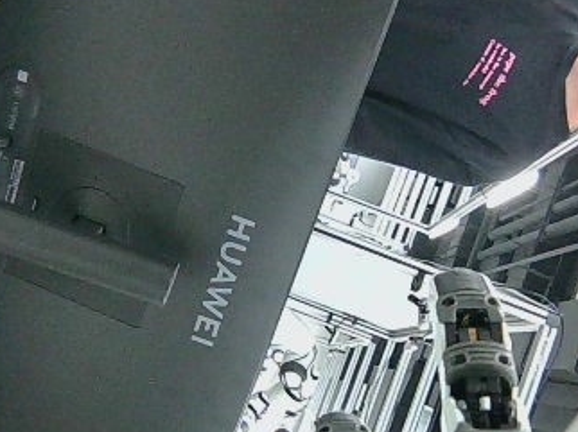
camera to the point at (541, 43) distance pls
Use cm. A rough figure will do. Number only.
140

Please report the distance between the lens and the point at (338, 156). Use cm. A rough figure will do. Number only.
61

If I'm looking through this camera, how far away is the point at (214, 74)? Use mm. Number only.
612

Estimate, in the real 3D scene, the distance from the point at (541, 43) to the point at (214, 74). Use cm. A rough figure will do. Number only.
94

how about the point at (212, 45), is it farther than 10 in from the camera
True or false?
true

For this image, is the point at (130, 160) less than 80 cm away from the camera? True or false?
true

